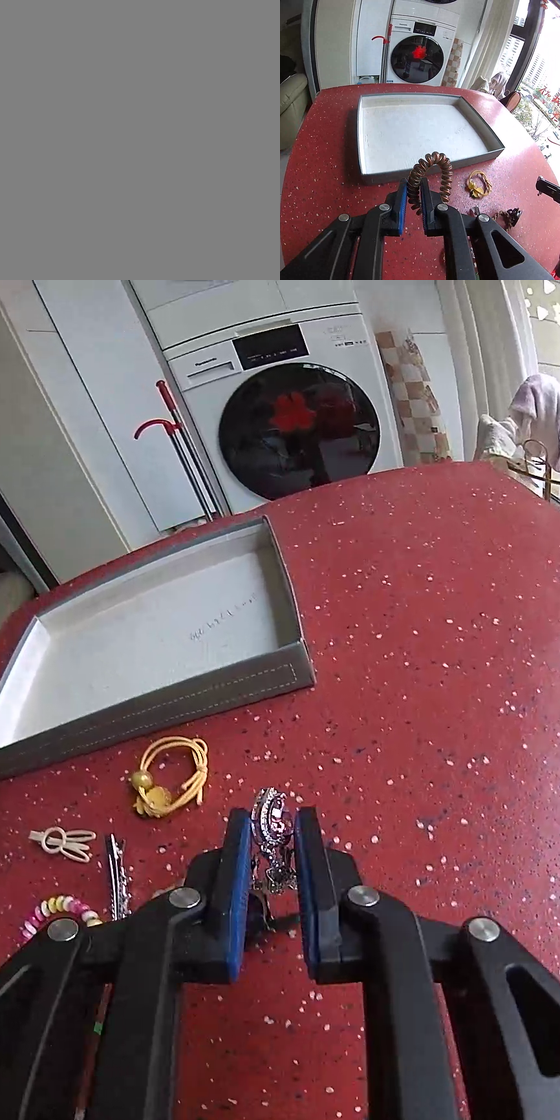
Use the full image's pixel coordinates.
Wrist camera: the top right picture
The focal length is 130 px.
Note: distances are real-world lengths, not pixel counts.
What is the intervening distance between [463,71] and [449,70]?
0.242m

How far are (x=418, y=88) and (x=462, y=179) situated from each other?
340mm

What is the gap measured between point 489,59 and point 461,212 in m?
1.256

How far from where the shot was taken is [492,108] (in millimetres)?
467

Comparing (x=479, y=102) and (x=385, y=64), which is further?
(x=385, y=64)

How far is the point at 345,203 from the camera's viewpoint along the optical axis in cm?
15.3

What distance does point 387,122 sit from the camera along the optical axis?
0.281m

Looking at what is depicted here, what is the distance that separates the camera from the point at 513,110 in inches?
32.60

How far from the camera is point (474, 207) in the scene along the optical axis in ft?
0.578

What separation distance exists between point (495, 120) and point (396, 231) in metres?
0.463

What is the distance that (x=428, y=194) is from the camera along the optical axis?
0.089 metres

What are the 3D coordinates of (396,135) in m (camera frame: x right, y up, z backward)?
(-0.045, 0.009, -0.259)

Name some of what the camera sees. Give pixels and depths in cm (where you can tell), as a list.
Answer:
- black clip (512, 215): 17.3 cm
- washing machine (417, 58): 105.1 cm
- grey tray (373, 178): 16.7 cm
- brown spiral hair tie (435, 160)

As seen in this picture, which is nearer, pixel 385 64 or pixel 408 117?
pixel 408 117

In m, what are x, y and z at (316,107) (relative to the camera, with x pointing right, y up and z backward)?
(-0.287, 0.098, -0.282)

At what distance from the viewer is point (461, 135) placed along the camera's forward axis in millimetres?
297

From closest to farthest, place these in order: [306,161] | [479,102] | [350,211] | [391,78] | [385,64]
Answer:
[350,211]
[306,161]
[479,102]
[385,64]
[391,78]

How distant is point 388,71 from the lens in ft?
3.536
